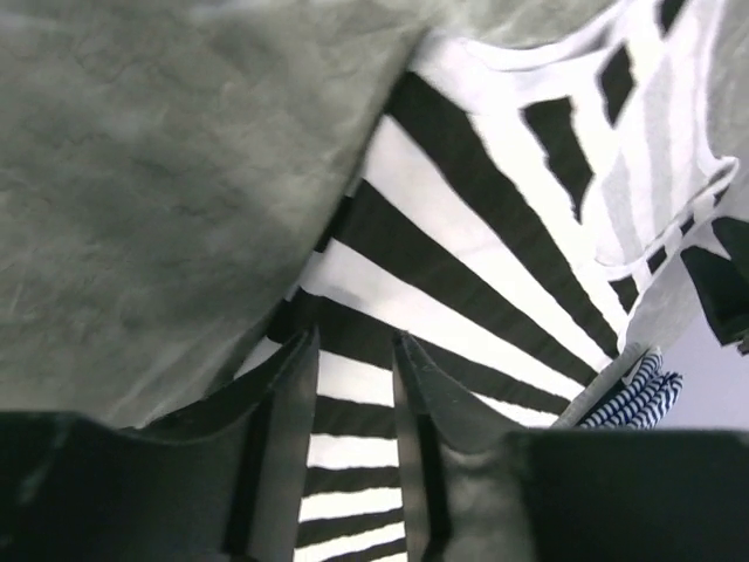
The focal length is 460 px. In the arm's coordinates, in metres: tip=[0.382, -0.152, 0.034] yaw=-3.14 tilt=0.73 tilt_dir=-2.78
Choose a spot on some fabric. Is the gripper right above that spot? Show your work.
Fabric: pixel (459, 245)
Going straight down, the gripper lands at: (321, 308)
Gap right in the image ≈ 0.068 m
Gap up in the image ≈ 0.001 m
Image right, in the arm's axes = (cos(yaw), sin(yaw)) = (cos(-3.14), sin(-3.14)) = (-1.000, -0.002)
Image up, in the arm's axes = (-sin(yaw), cos(yaw)) = (0.002, -1.000)
Move = gap right × image right + gap up × image up = 0.068 × (-1.000, -0.002) + 0.001 × (0.002, -1.000) = (-0.068, -0.001) m
Target = tip + move = (0.382, -0.152) + (-0.068, -0.001) = (0.314, -0.153) m
Length of the move = √((-0.068)² + (-0.001)²) = 0.068 m
Lined up (within 0.02 m)? 0.068 ≥ 0.02, so no
